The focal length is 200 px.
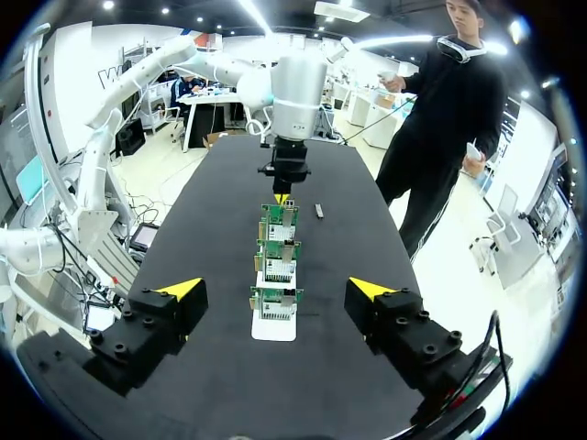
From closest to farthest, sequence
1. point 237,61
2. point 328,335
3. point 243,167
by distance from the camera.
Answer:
1. point 328,335
2. point 237,61
3. point 243,167

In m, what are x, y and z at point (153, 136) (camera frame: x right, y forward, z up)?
(-2.360, 2.770, 1.429)

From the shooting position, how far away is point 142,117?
2.608m

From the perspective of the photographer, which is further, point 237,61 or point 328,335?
point 237,61

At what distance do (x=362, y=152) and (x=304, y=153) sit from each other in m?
2.724

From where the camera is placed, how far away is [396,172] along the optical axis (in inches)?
36.13

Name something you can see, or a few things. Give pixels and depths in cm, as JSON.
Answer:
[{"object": "stand", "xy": [275, 327], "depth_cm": 31.0}]

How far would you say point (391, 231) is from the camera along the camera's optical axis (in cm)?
49.9

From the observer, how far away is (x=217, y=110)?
7.037 ft

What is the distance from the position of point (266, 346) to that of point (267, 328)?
0.036 m

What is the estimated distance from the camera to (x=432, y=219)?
2.548 feet

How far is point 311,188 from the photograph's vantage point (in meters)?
0.617

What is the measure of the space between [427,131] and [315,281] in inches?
31.28

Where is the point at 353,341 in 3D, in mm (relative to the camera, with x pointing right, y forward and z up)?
(135, 291, -242)

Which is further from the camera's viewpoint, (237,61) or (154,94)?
(154,94)

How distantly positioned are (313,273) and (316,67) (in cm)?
41.8

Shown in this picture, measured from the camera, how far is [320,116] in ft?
7.900

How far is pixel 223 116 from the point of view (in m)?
2.304
